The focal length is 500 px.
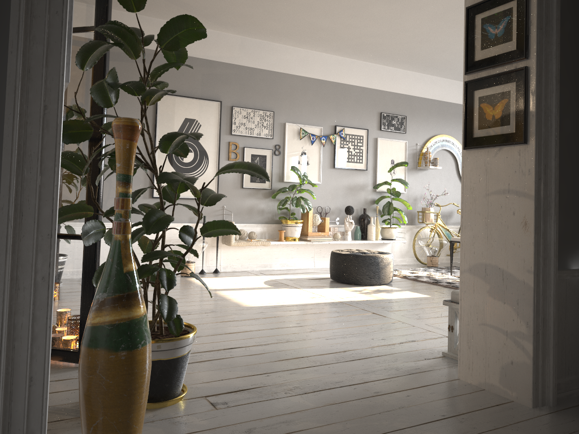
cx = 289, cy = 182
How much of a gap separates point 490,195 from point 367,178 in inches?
193

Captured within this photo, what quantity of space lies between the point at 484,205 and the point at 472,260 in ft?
0.95

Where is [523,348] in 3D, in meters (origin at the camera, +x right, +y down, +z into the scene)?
(1.06, 0.75, 2.26)

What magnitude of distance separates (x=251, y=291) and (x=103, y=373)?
11.4ft

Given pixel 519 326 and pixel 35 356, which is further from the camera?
pixel 519 326

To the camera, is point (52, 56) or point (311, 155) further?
point (311, 155)

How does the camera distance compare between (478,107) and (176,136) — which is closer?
(176,136)

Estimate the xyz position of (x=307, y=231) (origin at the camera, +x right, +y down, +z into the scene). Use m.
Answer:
(0.24, 0.64, 6.55)

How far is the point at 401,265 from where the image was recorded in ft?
24.7

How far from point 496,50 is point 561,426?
1699mm

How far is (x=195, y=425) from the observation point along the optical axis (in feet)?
6.36

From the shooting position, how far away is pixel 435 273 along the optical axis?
651cm

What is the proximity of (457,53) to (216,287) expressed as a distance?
4519mm

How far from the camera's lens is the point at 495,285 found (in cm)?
240

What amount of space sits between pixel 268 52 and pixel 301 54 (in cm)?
51

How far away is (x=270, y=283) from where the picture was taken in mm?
5427

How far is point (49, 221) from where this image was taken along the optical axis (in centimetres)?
129

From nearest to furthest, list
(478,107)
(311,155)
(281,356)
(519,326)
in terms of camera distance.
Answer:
(519,326)
(478,107)
(281,356)
(311,155)

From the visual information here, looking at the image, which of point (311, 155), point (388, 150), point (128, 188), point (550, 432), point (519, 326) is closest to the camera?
point (128, 188)

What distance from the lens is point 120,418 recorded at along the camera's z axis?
4.82 ft

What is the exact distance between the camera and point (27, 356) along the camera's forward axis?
1.25m

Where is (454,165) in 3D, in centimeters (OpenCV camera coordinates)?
(273, -28, 824)

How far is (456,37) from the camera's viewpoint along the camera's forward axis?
6.21 meters
